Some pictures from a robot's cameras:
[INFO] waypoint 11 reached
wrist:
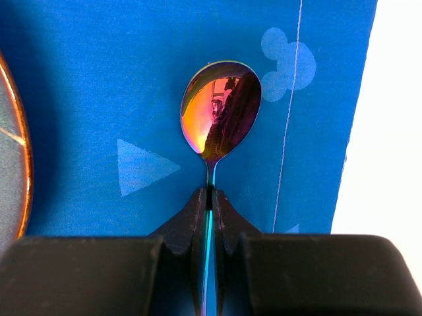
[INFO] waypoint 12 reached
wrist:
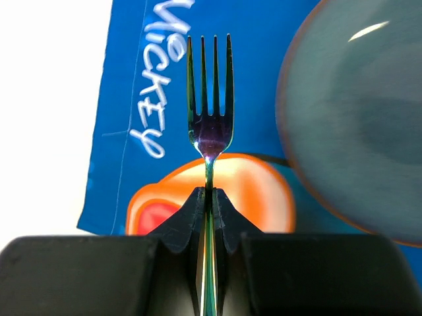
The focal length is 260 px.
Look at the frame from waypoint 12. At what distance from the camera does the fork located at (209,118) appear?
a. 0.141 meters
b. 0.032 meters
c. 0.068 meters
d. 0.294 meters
a

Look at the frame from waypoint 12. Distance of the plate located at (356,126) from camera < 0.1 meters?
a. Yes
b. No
b

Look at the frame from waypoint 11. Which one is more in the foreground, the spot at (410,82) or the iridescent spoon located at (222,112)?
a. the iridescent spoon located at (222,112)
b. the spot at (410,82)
a

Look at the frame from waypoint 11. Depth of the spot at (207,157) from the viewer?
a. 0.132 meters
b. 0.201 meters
a

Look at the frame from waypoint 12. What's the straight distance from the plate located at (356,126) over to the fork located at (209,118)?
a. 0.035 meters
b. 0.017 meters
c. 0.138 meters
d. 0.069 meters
c

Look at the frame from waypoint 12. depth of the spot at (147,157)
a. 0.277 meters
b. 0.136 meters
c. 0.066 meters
a

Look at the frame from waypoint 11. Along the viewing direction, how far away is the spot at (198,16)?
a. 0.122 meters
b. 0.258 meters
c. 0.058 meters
a

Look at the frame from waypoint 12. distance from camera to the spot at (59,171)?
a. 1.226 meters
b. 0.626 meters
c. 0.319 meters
c

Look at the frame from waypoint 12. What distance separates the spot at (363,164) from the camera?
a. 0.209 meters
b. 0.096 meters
a

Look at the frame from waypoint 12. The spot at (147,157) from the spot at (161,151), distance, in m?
0.017 meters

